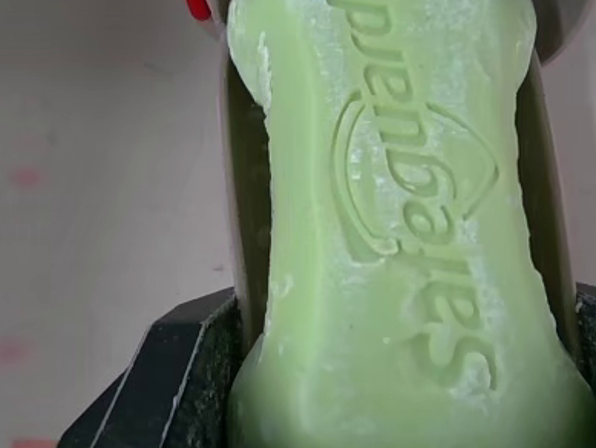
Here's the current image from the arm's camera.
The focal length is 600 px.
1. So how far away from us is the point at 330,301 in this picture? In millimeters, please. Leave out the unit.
75
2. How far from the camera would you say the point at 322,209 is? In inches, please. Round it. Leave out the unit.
3
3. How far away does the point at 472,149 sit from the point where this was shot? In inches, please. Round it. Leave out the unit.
3
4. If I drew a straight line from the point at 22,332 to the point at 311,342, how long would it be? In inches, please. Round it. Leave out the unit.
3
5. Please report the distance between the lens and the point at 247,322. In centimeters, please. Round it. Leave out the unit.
9
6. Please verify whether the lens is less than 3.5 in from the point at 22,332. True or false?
False
